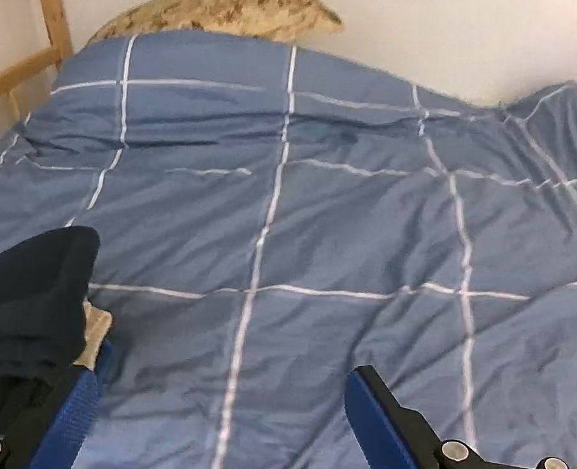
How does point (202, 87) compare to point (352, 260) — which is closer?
point (352, 260)

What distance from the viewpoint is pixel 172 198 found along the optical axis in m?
0.623

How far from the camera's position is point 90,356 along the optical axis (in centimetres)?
34.8

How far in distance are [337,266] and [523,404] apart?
0.312 meters

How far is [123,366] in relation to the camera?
0.407 meters

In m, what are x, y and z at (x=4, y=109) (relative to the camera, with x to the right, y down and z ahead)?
(-0.804, -0.388, 0.880)

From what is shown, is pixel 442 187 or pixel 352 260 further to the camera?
pixel 442 187

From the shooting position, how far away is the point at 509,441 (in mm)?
346

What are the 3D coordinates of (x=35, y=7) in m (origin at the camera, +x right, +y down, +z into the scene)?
(-0.813, -0.810, 0.968)

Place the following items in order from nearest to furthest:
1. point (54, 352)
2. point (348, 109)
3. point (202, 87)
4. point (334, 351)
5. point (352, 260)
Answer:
point (54, 352)
point (334, 351)
point (352, 260)
point (202, 87)
point (348, 109)

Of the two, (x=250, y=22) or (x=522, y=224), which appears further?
(x=250, y=22)

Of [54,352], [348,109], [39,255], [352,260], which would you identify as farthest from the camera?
[348,109]

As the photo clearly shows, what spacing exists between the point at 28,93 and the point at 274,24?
0.813 m

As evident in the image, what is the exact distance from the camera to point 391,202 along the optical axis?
62.2cm

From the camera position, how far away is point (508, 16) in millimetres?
914

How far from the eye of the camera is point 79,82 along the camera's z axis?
28.04 inches

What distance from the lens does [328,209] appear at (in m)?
0.608

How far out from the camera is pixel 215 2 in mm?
752

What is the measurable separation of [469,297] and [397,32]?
2.750 feet

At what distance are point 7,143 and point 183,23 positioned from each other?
20.24 inches

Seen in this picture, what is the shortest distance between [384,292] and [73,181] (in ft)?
1.892

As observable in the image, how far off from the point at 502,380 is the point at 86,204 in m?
0.695

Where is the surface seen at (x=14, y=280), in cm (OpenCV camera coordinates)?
(-26.8, 4.3, 31.6)
